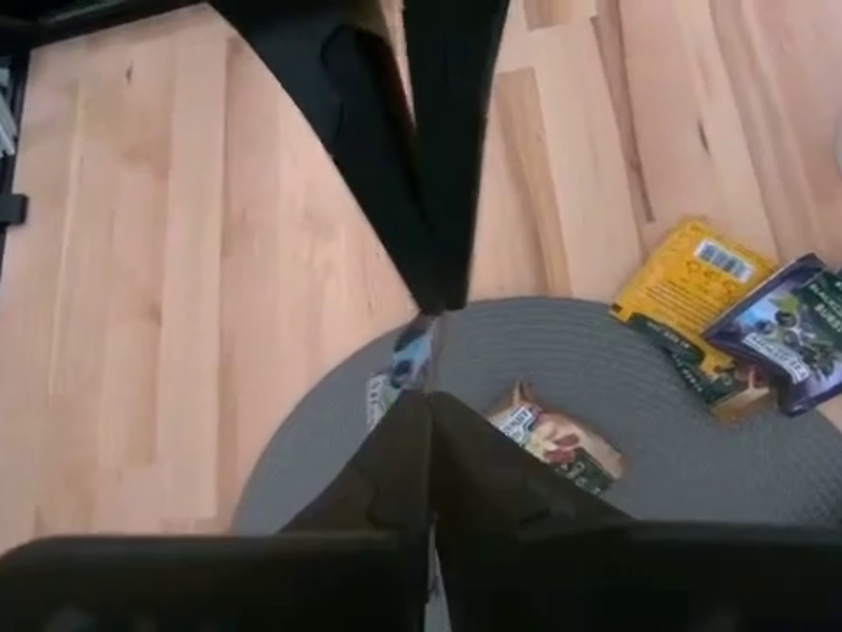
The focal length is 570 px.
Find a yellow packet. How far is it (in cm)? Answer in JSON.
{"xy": [704, 271], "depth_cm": 31.4}
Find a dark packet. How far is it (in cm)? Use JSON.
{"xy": [806, 330], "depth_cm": 28.8}
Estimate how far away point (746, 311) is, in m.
0.30
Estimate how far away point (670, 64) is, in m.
0.36
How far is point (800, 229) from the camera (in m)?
0.32
